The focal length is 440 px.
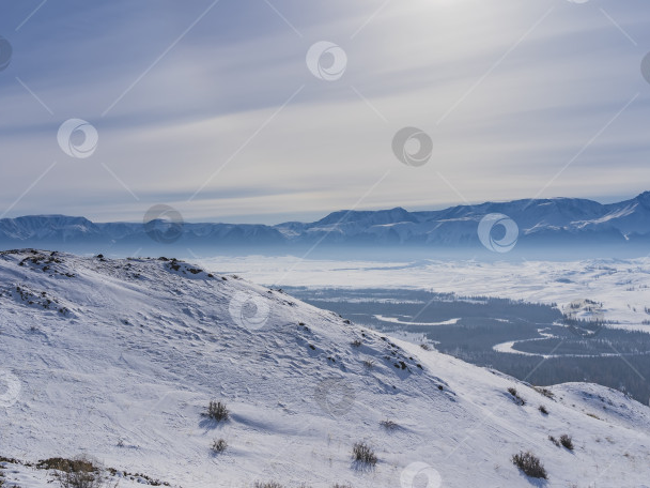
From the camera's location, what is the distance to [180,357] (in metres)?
21.2

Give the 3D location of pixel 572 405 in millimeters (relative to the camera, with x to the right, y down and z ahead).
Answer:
(20332, 13275, 36908)

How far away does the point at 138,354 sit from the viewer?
2037 cm

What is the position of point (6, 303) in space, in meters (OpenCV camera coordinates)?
(-15.64, 2.93, 21.07)

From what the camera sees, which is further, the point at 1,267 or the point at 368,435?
the point at 1,267

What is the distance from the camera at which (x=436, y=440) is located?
64.9 feet

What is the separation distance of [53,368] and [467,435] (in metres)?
18.5

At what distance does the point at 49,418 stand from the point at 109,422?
182 cm

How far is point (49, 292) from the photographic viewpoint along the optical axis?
2341cm

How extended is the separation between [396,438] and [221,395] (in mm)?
7788

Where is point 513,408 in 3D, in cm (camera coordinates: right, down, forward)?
(1143, 998, 2709)

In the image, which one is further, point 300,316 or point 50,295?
point 300,316

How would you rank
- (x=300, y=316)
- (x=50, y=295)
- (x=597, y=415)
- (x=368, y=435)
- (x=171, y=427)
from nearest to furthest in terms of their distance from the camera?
(x=171, y=427) < (x=368, y=435) < (x=50, y=295) < (x=300, y=316) < (x=597, y=415)

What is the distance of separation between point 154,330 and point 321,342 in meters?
9.59

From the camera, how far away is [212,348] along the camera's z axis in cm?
2294

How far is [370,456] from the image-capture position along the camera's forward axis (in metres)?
16.6

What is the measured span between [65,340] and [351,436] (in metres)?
13.4

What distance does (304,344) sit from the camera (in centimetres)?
2575

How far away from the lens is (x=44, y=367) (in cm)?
1702

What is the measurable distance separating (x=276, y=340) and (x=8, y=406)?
13660mm

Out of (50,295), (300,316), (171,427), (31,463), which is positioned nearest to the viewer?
(31,463)

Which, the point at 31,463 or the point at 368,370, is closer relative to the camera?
the point at 31,463

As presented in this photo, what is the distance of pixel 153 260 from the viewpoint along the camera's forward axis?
32.5 metres
